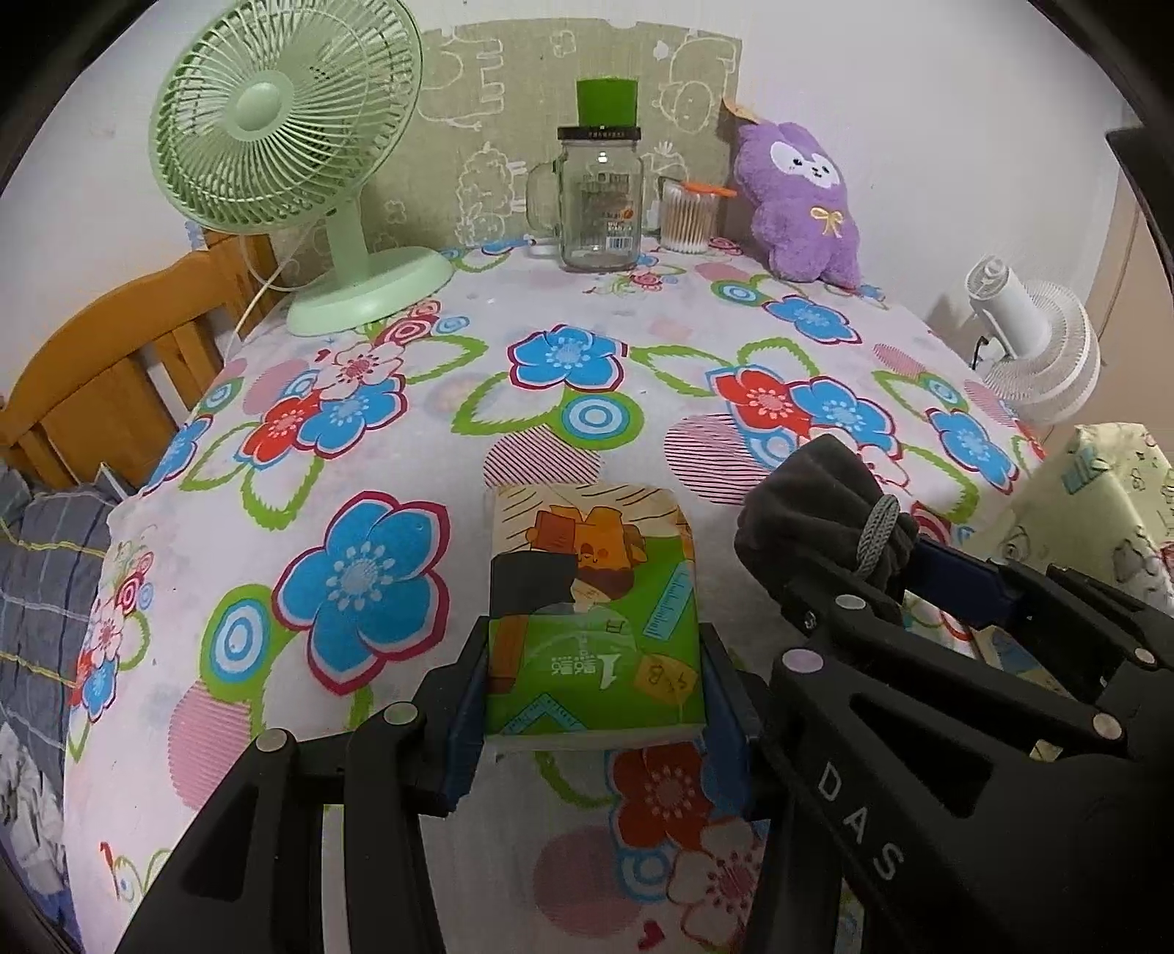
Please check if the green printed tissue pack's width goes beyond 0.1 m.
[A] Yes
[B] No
B
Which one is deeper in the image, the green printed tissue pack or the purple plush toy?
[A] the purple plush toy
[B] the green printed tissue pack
A
